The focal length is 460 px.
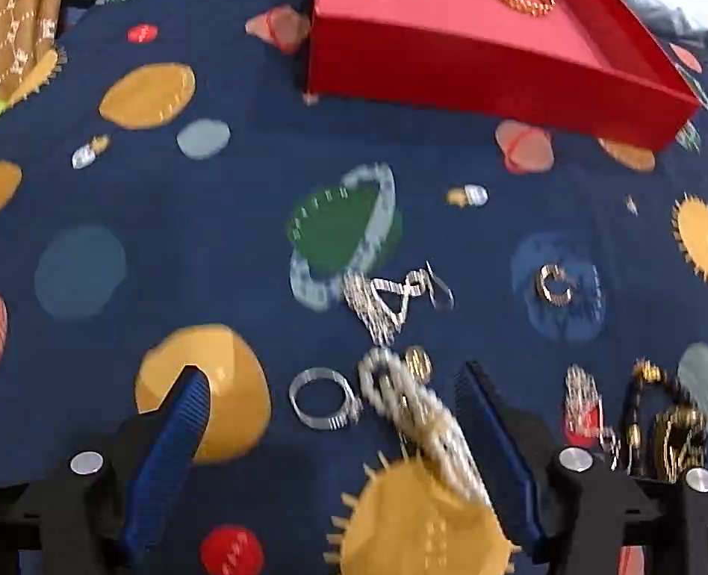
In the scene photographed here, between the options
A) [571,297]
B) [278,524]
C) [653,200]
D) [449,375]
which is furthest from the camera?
[653,200]

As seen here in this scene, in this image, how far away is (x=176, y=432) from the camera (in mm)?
92

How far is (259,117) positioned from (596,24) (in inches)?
12.02

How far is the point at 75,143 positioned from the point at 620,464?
0.937 ft

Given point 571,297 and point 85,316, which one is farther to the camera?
point 571,297

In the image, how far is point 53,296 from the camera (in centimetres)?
15.1

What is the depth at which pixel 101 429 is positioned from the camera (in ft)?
0.44

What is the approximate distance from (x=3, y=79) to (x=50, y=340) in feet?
0.75

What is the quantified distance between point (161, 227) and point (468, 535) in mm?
164

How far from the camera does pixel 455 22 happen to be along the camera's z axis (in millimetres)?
279

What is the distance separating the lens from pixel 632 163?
23.9cm

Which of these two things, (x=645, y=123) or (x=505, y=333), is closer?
(x=505, y=333)

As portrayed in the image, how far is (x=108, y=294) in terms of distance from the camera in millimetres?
156

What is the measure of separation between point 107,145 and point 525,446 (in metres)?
0.21

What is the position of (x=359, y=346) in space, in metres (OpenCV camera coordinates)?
(0.002, 0.021, 0.165)

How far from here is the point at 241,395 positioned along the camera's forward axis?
0.15 metres

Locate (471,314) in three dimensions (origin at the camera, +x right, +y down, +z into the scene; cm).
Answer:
(4.6, 1.1, 17.7)

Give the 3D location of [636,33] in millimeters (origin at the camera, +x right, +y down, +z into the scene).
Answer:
(216, -183, 257)

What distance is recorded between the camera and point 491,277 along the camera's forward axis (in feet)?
0.61

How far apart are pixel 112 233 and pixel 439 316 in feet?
0.44

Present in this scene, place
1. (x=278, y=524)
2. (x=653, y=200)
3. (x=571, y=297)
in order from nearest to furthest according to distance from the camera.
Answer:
(x=278, y=524), (x=571, y=297), (x=653, y=200)

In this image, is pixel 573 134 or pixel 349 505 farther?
pixel 573 134

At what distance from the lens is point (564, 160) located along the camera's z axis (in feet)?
0.74
